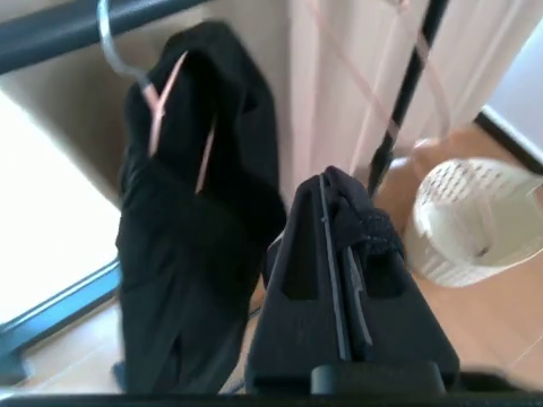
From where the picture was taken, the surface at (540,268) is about 1.27 metres away.
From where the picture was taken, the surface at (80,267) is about 1.23 metres away.
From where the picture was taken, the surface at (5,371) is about 1.15 metres away.
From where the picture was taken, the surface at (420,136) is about 1.40 metres away.
